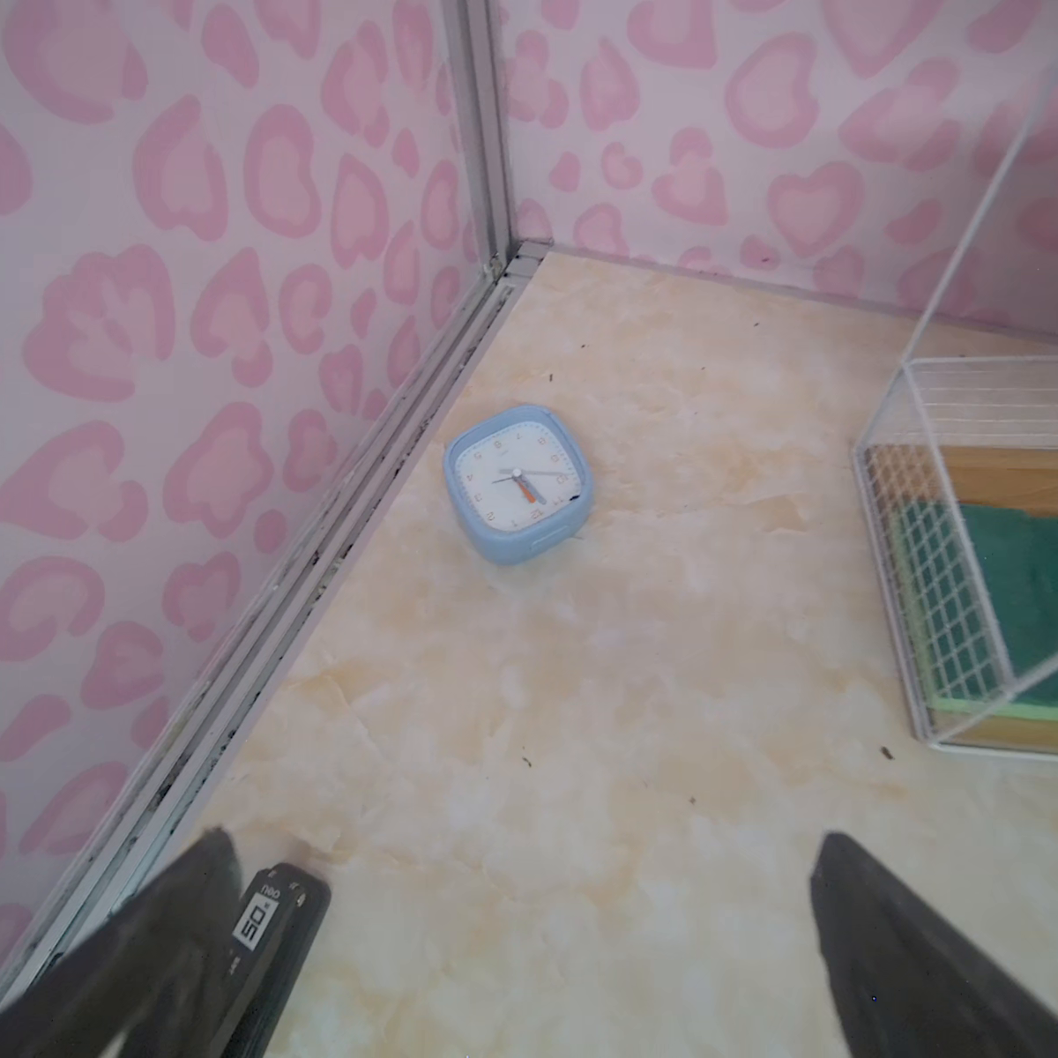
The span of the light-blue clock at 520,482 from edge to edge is 0.093 metres.
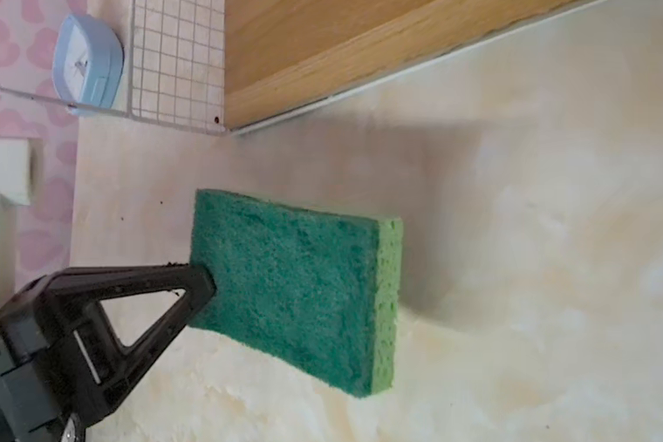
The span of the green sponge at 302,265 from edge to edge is 0.066 metres.
